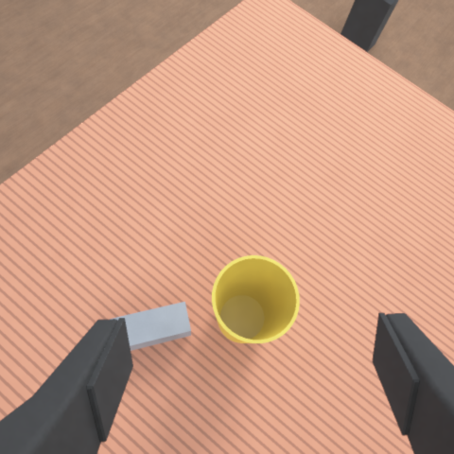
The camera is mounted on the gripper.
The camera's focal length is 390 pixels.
nearest to the jaws — the block or point (116, 221)? Return JSON.
=> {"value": "block"}
How far do I shift left or right to line up with point (163, 325)? I need it in centimeters. Return JSON. Count right as positive.
=> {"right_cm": -9}
how far is the cup away from the gripper tips
I need it in centimeters. Return JSON.
=> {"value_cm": 36}
